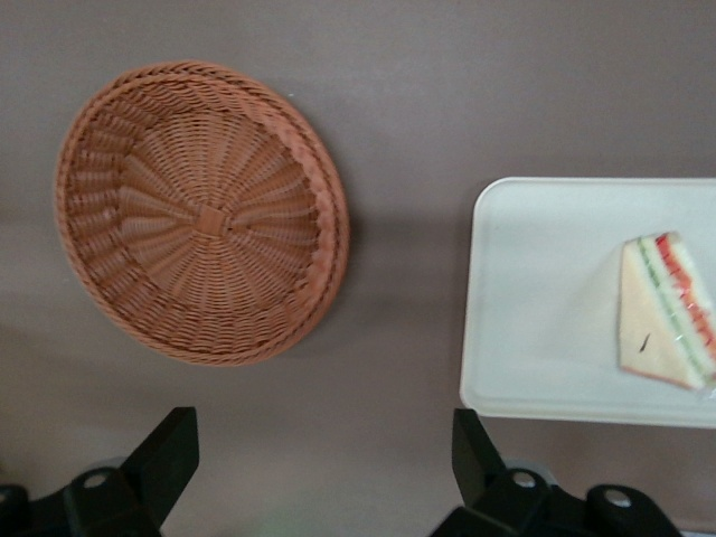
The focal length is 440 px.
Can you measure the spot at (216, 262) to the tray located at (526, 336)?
34.4cm.
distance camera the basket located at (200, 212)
45.3cm.
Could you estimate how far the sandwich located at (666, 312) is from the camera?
38.5cm.
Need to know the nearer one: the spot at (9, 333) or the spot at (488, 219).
The spot at (488, 219).
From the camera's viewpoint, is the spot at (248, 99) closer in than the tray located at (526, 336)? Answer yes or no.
Yes.
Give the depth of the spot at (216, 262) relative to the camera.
46.7cm.
